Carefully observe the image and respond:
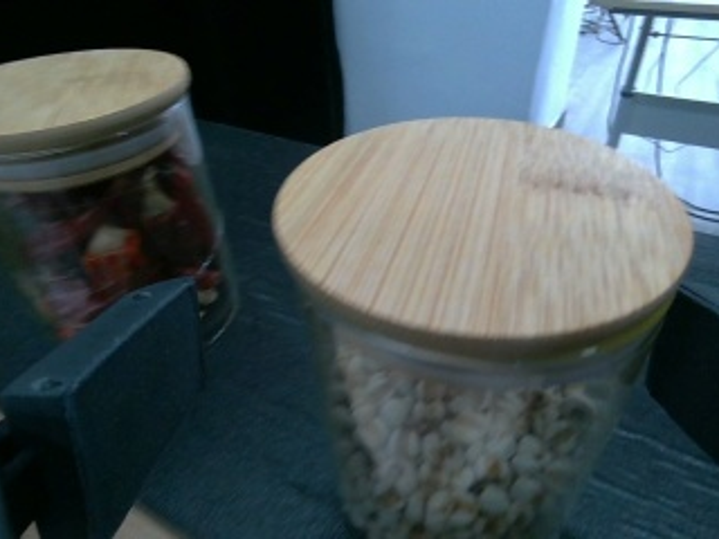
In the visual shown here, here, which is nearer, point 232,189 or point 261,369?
point 261,369

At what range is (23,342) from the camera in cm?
43.8

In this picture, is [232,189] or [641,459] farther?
[232,189]

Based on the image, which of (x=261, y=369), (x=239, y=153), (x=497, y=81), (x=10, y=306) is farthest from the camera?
(x=497, y=81)

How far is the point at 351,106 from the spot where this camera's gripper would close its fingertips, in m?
1.730

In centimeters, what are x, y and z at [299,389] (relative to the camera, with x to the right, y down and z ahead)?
(-4.5, 9.2, 37.7)

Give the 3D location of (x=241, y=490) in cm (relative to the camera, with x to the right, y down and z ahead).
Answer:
(-7.5, 14.2, 31.5)

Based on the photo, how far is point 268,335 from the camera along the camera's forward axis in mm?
424

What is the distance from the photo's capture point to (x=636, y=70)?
4.543ft

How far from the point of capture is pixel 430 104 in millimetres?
1624

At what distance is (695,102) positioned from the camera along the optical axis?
1.373 metres

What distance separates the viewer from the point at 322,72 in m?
1.618

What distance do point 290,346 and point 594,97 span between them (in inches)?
95.95

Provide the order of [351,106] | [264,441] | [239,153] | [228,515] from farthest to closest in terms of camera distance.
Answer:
[351,106], [239,153], [264,441], [228,515]

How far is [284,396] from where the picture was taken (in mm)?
373

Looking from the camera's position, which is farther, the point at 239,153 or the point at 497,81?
the point at 497,81

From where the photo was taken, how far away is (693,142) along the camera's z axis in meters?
1.438

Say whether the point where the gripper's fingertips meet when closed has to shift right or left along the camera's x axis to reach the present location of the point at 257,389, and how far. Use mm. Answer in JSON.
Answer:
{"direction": "left", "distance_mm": 92}

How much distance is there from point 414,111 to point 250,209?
1.204 meters

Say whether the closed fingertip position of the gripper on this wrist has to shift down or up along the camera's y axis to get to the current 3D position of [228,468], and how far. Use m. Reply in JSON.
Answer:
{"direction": "down", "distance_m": 0.126}

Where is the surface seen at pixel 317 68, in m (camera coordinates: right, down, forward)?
(-0.133, -0.654, 1.596)

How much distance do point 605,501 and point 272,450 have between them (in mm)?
216

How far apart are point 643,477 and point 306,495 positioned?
8.45 inches

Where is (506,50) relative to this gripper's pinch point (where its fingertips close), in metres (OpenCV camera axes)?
(0.429, -0.665, 1.333)

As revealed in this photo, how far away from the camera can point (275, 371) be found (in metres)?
0.392

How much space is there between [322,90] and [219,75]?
38.0 centimetres

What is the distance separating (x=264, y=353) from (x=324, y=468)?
11.9 centimetres
